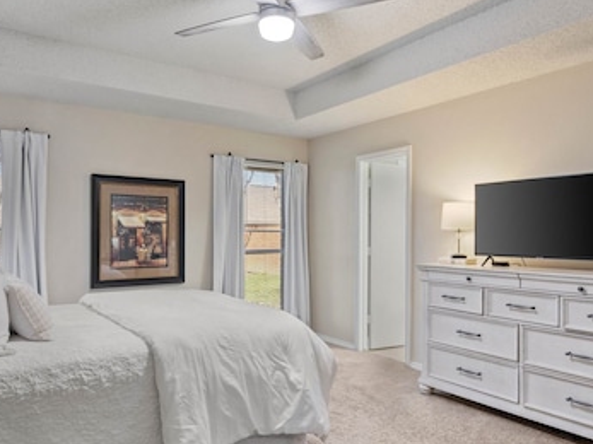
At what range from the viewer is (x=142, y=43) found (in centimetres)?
367

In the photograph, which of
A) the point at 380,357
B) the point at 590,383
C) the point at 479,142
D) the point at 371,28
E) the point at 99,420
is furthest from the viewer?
the point at 380,357

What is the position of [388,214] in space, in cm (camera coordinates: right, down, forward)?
(103, -8, 543)

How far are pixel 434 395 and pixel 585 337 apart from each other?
1.28 m

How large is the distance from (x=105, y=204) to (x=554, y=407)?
3910mm

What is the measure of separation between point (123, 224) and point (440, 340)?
9.93 ft

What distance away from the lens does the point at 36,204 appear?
397cm

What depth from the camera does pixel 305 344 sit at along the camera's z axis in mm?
2547

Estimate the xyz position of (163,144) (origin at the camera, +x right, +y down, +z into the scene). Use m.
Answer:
(-1.36, -0.78, 4.75)

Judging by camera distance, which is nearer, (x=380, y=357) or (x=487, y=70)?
(x=487, y=70)

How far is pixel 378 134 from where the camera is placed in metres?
5.01

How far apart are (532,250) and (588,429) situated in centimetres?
120

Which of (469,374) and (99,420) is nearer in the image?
(99,420)

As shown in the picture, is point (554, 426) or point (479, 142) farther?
point (479, 142)

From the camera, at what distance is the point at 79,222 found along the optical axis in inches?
168

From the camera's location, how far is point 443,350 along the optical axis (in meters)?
3.71

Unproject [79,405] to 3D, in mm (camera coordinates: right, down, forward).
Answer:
(-870, 735, 1832)

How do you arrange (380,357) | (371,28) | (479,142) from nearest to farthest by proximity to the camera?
(371,28) → (479,142) → (380,357)

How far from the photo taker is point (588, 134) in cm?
340

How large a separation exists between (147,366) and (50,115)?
3.06m

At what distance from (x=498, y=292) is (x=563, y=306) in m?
0.43

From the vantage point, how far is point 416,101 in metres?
4.33

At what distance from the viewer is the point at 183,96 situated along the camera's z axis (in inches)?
165
